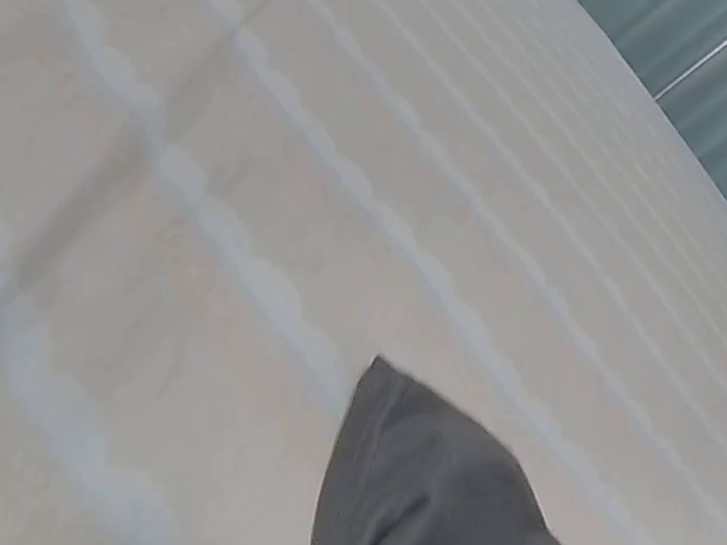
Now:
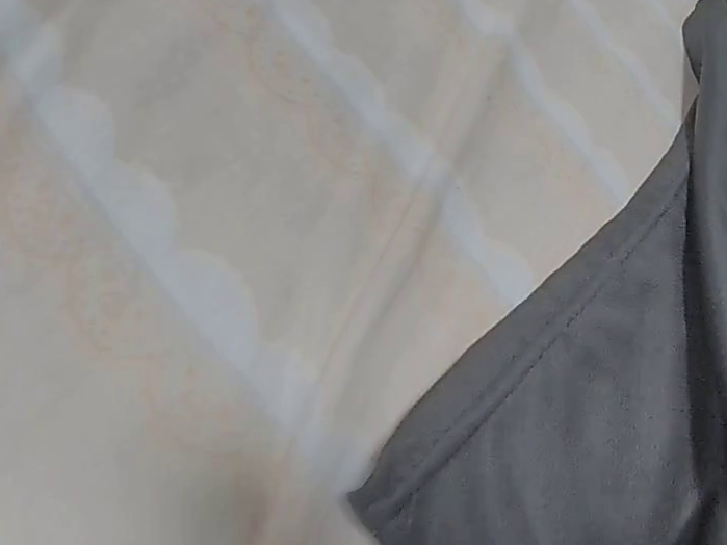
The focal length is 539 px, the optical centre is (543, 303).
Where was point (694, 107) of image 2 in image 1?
out of view
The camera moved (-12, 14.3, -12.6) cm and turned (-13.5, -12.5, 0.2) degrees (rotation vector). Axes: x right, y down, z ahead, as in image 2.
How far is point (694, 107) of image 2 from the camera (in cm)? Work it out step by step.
In image 1: out of view, so can't triangulate
Depth ≈ 27.7 cm
